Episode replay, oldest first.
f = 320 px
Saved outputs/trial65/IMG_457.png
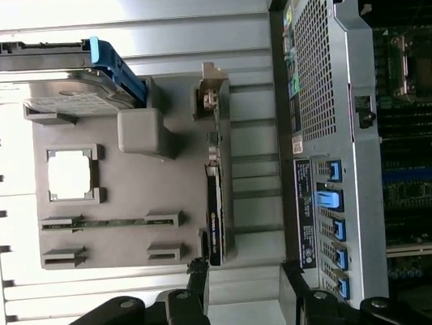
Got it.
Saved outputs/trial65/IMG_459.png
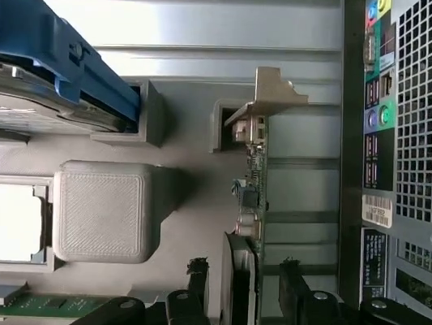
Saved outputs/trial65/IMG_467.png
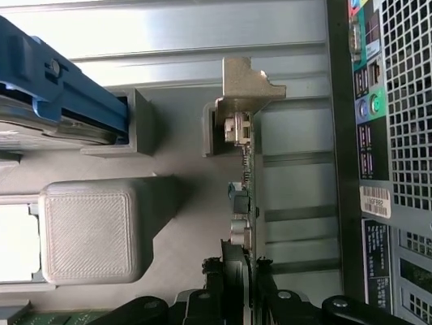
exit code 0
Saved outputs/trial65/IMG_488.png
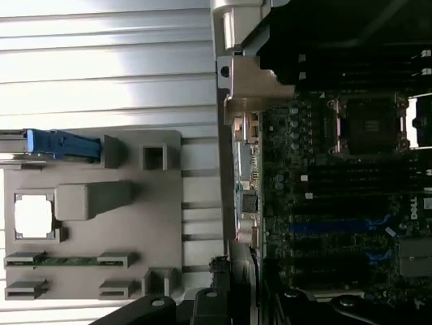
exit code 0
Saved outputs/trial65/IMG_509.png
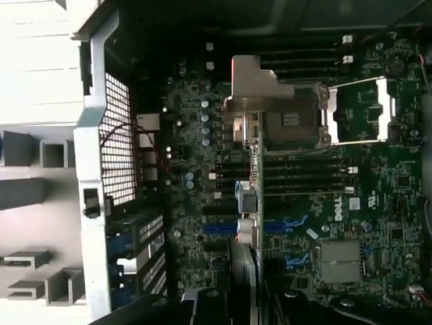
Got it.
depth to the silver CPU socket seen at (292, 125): 0.347 meters.
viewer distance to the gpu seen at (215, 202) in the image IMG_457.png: 0.280 meters.
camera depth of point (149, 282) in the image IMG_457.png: 0.360 meters.
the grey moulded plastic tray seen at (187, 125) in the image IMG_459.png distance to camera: 0.232 meters.
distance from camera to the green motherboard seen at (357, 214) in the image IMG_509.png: 0.344 meters.
